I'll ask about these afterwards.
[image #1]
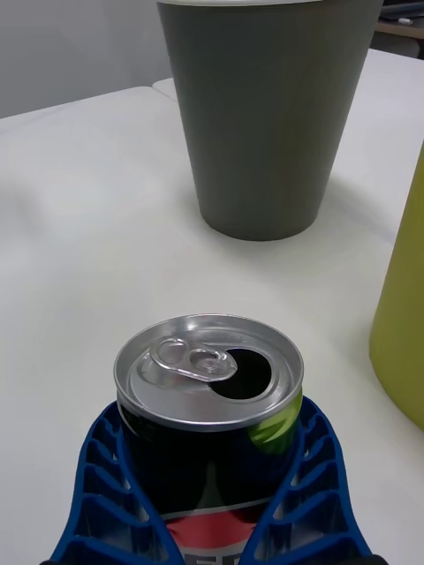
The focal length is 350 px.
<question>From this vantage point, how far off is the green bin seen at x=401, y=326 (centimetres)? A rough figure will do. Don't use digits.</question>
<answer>Twenty-three centimetres.</answer>
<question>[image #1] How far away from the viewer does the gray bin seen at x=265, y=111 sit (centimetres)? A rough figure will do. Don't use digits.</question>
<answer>Twenty-nine centimetres.</answer>
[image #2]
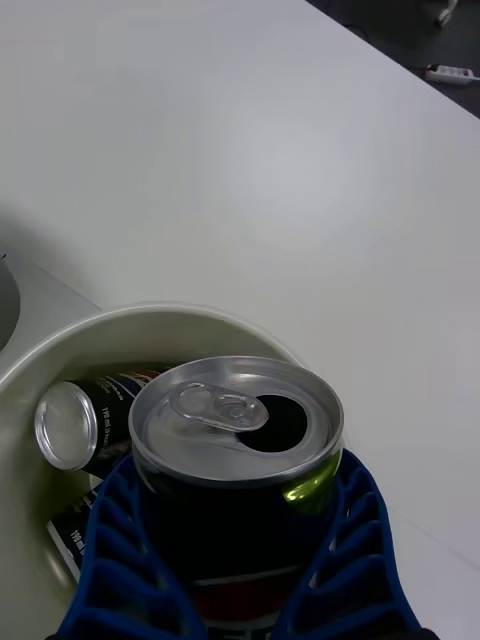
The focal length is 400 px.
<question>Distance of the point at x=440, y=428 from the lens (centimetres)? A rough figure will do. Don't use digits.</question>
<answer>Forty-seven centimetres.</answer>
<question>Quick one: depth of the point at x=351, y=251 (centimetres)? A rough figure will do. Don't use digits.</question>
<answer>Fifty-one centimetres.</answer>
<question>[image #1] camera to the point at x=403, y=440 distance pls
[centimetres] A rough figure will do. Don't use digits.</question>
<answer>Twenty-five centimetres.</answer>
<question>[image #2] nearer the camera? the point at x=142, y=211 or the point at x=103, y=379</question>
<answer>The point at x=103, y=379.</answer>
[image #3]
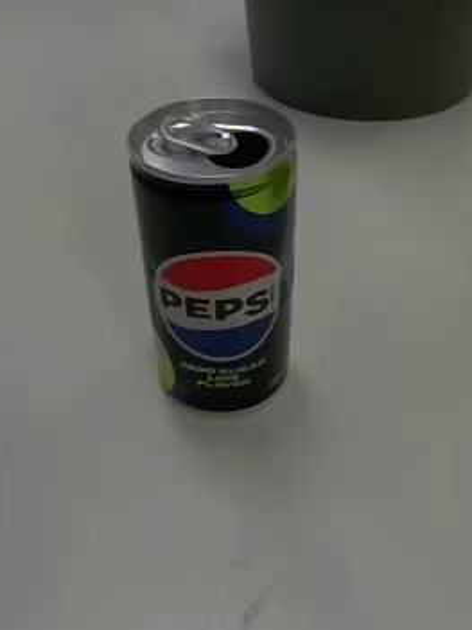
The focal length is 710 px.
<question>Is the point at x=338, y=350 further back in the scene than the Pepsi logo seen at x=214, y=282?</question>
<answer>Yes.</answer>
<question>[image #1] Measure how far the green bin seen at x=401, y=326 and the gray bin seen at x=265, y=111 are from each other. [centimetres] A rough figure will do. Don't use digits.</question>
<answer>Twenty centimetres.</answer>
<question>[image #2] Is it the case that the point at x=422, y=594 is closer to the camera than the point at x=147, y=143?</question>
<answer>Yes.</answer>
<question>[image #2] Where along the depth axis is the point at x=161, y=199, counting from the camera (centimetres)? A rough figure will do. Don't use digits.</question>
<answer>Forty-nine centimetres.</answer>
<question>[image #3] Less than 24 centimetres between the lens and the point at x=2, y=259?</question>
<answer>No.</answer>
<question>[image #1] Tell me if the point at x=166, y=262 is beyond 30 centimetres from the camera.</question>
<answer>Yes.</answer>
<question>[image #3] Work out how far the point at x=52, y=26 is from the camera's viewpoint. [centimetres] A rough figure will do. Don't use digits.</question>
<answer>Fifty-eight centimetres.</answer>
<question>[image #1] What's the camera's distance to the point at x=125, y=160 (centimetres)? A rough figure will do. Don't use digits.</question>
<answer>Fifty-eight centimetres.</answer>
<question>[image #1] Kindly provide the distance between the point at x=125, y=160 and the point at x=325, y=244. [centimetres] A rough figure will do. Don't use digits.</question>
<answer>Thirty-six centimetres.</answer>
